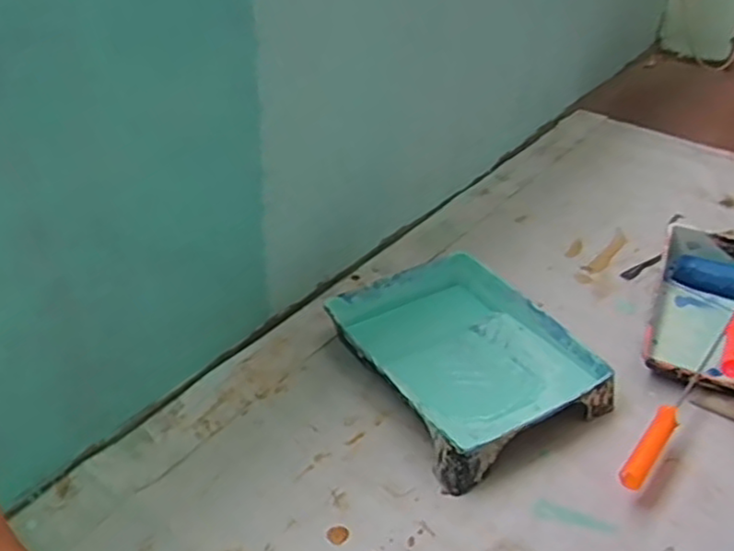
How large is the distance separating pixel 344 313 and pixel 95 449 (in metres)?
0.360

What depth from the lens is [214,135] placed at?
0.833 meters

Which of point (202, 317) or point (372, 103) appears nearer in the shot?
point (202, 317)

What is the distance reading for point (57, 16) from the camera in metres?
0.652

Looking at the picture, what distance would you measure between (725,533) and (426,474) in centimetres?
34.5

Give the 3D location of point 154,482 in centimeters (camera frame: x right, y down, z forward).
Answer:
(-25.1, 24.4, 83.7)

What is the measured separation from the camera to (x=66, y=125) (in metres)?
0.705

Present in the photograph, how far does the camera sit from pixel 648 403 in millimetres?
937

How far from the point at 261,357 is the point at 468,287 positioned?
13.19 inches

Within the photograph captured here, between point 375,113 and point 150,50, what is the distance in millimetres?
479

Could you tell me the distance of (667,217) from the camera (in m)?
1.292

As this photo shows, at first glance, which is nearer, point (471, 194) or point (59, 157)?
point (59, 157)

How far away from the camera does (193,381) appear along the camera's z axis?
968 millimetres

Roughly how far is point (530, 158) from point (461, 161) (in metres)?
0.207

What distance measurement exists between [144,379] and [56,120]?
0.348 metres

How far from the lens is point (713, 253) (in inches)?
43.56

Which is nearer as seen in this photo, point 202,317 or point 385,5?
point 202,317

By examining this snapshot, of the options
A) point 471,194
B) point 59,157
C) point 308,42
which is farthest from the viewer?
point 471,194

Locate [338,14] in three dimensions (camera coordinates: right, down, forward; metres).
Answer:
(-0.042, -0.388, 1.041)

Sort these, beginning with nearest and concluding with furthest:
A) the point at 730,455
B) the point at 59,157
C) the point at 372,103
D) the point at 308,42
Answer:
the point at 59,157 < the point at 730,455 < the point at 308,42 < the point at 372,103

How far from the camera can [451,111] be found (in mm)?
1272

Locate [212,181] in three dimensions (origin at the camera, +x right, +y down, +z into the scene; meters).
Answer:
(-0.187, -0.115, 0.857)

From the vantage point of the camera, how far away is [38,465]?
806 mm
